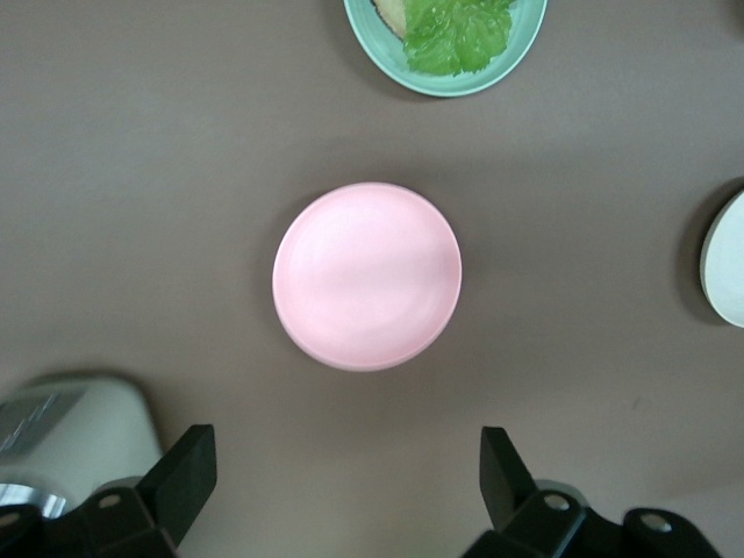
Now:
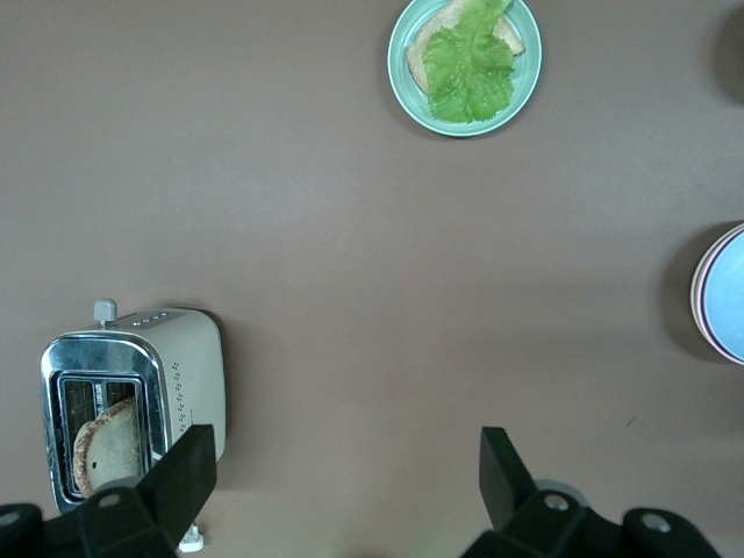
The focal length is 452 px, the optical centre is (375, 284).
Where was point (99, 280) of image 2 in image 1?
out of view
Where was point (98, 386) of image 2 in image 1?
out of view
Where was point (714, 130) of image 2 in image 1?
[728, 71]
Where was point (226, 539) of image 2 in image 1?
out of view
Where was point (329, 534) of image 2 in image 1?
out of view
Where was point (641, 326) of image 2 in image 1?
[648, 303]
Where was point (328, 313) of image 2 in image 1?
[292, 346]
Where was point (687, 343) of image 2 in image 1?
[691, 314]
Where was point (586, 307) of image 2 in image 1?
[594, 292]
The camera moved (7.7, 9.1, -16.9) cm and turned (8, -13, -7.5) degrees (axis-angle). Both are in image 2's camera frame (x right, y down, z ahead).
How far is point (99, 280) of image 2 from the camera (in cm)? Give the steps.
Match in image 1: out of view, so can't triangulate
Depth by eye ≈ 68.7 cm
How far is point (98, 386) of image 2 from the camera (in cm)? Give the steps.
Match in image 1: out of view, so can't triangulate
Depth by eye ≈ 53.5 cm
